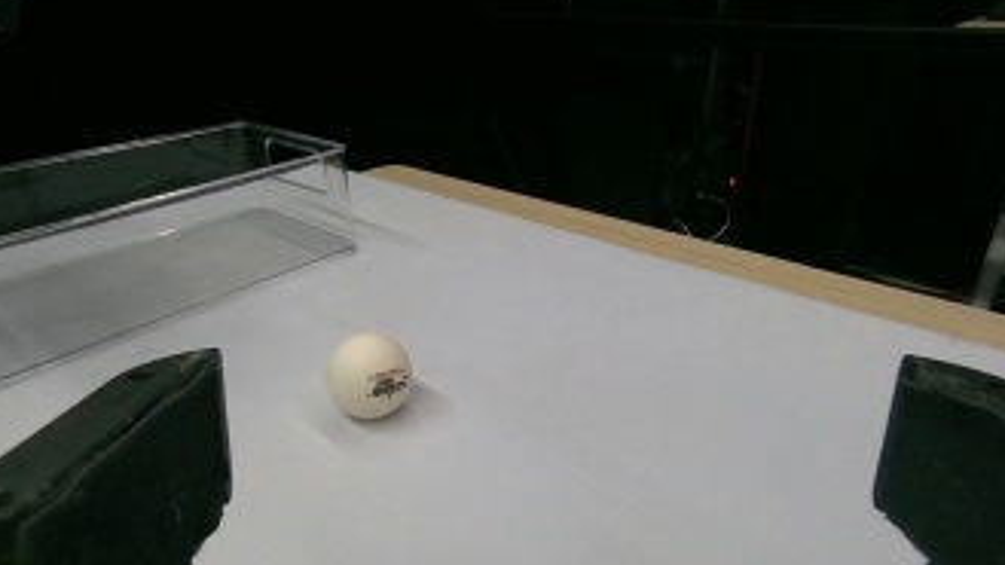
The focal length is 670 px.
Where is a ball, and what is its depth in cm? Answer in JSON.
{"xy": [368, 374], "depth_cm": 29.0}
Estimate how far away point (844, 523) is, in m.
0.244
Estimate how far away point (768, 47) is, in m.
1.050
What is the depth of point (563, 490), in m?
0.267
